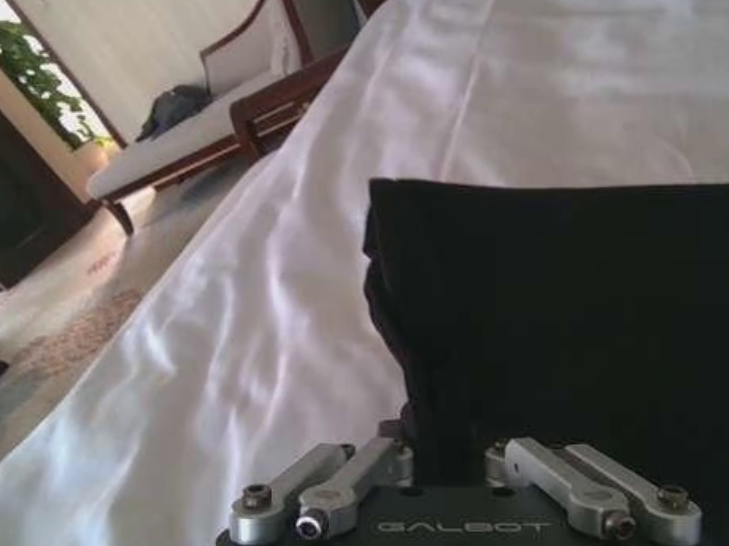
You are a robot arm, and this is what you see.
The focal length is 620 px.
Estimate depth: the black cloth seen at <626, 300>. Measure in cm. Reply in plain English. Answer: The black cloth seen at <626, 300> is at a depth of 25.6 cm.
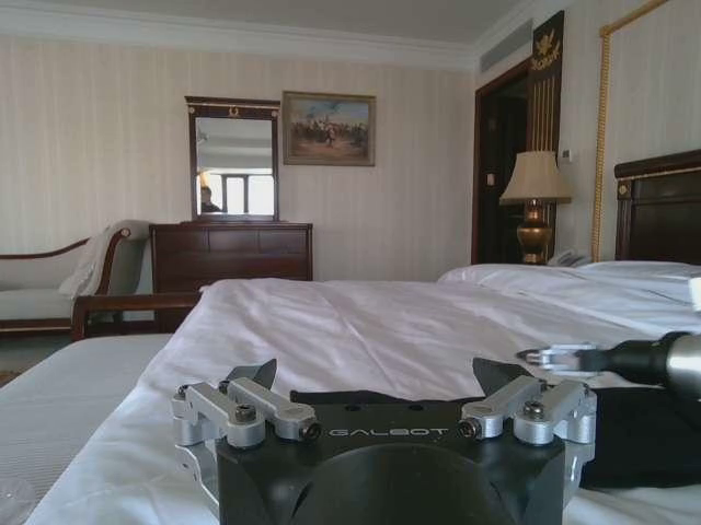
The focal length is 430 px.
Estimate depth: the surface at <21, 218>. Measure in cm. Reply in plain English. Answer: The surface at <21, 218> is at a depth of 329.0 cm.
